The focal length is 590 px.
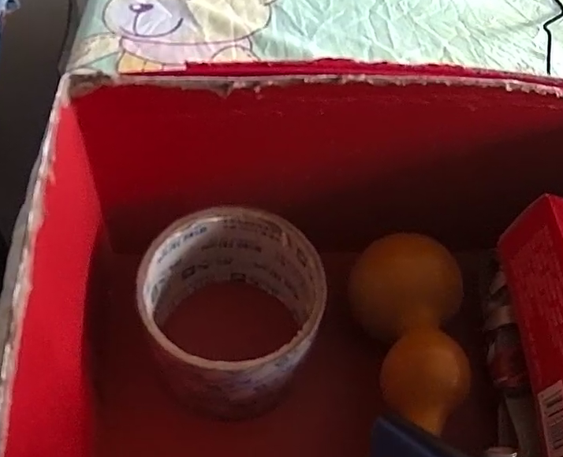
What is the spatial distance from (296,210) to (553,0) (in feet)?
1.552

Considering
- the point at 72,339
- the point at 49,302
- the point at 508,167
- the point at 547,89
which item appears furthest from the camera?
the point at 508,167

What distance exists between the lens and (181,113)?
0.241 meters

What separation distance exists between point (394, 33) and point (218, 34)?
0.499 ft

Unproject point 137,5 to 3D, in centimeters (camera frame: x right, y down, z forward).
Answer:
(-12.2, -20.2, 48.9)

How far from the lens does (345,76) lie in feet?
0.768

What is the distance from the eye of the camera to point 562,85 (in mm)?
251

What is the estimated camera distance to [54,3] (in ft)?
2.046

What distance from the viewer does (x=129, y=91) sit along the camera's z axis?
22.6 cm

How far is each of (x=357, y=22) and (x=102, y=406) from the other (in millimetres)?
384

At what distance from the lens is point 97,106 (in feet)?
0.761

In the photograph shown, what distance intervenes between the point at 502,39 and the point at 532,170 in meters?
0.274

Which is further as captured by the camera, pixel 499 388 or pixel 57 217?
pixel 499 388

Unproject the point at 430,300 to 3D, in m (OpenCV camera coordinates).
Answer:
(0.070, 0.032, 0.268)

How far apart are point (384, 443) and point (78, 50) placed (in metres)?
0.417

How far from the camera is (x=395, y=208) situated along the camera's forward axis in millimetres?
303

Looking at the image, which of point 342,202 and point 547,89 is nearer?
point 547,89

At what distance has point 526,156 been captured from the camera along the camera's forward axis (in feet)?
0.915

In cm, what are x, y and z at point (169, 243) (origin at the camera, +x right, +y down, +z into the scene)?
(-5.1, 0.7, 26.5)

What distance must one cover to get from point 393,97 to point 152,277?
13.3 cm

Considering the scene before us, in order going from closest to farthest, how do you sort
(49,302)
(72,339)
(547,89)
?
(49,302) → (72,339) → (547,89)

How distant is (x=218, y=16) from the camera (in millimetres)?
479
